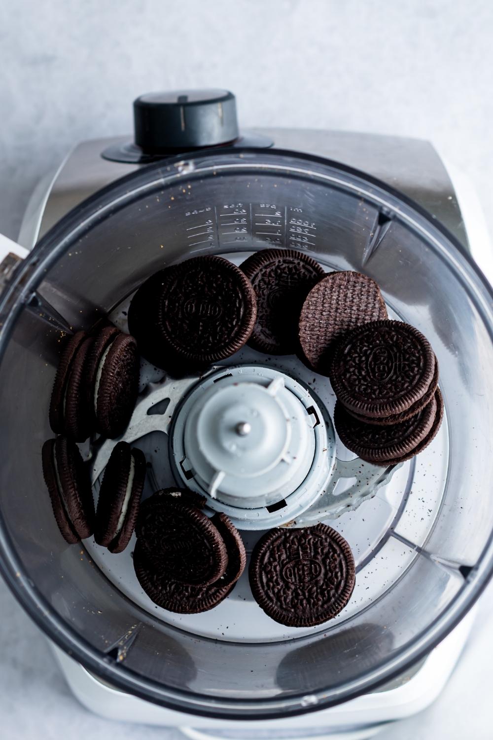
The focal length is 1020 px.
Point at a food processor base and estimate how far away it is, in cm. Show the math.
Location: (310, 723)
Edges: (88, 709), (440, 691)
Size in pixels = √((440 − 88)² + (709 − 691)²) = 352 px
Physical size ≈ 17.9 cm
Distance = focal length × physical size ÷ size in pixels = 1020 × 17.9 ÷ 352 = 51.9 cm
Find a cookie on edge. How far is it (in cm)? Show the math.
Location: (119, 497)
Edges: (110, 551), (129, 445)
Size in pixels = √((129 − 110)² + (551 − 445)²) = 108 px
Physical size ≈ 4.6 cm
Distance = focal length × physical size ÷ size in pixels = 1020 × 4.6 ÷ 108 = 43.4 cm
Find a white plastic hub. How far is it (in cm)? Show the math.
Location: (253, 442)
Edges: (185, 401), (322, 485)
Size in pixels = √((322 − 185)² + (485 − 401)²) = 161 px
Physical size ≈ 6.5 cm
Distance = focal length × physical size ÷ size in pixels = 1020 × 6.5 ÷ 161 = 41.2 cm
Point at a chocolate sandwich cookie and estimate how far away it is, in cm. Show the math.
Location: (69, 488)
Edges: (57, 438), (80, 539)
Size in pixels = √((80 − 57)² + (539 − 438)²) = 104 px
Physical size ≈ 4.4 cm
Distance = focal length × physical size ÷ size in pixels = 1020 × 4.4 ÷ 104 = 43.2 cm
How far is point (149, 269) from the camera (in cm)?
47.1
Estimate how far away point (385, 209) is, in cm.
43.0
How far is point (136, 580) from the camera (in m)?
0.456
